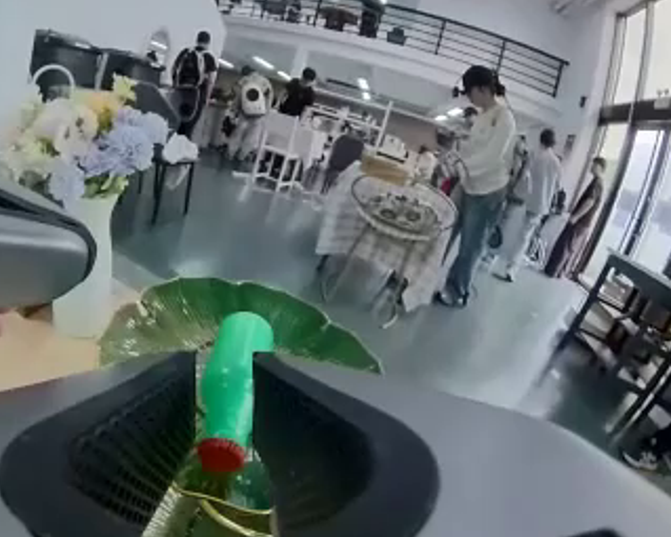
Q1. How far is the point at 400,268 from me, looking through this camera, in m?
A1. 1.981 m.

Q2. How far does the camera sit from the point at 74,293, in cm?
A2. 36.5 cm.

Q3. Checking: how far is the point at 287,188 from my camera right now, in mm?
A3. 3728 mm.

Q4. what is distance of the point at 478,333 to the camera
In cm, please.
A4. 212.4 cm.

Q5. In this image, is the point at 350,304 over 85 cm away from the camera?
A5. Yep.

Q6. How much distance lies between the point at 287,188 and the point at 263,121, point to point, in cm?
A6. 86.9 cm.

